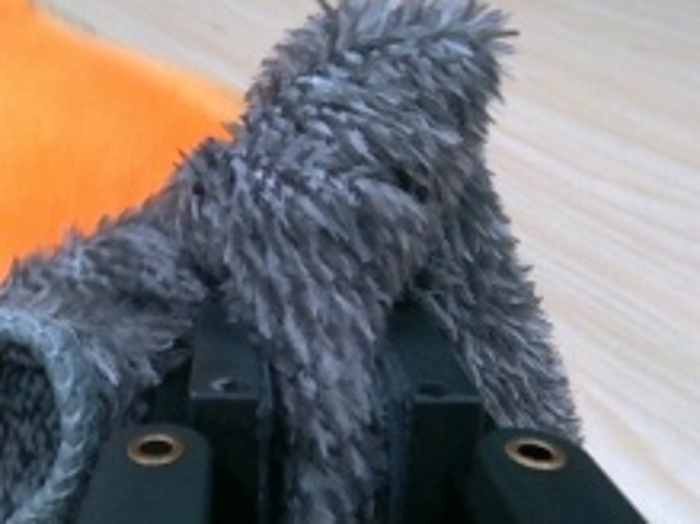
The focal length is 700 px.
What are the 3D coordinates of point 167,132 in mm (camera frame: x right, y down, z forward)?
(-32, -23, 119)

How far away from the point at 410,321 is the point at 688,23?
420 millimetres

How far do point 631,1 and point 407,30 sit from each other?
42.1cm

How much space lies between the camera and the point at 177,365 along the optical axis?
0.282 ft

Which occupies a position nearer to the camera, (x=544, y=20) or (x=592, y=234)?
(x=592, y=234)

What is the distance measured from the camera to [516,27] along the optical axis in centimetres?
43.0

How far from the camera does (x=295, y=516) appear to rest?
7.5cm

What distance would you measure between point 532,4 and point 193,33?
0.21 metres

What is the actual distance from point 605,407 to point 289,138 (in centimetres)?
18.3

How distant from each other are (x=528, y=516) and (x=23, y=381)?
0.06m

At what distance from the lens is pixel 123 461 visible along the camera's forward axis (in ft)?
0.21

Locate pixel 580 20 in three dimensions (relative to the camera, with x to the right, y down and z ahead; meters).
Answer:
(0.131, -0.141, 0.438)

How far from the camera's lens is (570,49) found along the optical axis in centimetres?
41.1

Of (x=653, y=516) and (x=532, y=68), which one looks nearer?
(x=653, y=516)

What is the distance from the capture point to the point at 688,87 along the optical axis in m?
0.38

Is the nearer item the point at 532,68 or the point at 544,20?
the point at 532,68

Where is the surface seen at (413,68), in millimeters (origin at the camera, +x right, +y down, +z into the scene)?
(8, -24, 90)

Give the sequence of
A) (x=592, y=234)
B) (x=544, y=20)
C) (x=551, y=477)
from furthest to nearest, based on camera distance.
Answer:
1. (x=544, y=20)
2. (x=592, y=234)
3. (x=551, y=477)

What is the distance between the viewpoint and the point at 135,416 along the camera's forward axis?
0.272ft

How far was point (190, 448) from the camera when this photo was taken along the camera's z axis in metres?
0.07

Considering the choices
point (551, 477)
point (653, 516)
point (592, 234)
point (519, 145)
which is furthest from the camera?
point (519, 145)

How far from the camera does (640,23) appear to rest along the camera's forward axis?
1.434ft

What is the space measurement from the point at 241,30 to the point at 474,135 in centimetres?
35.8
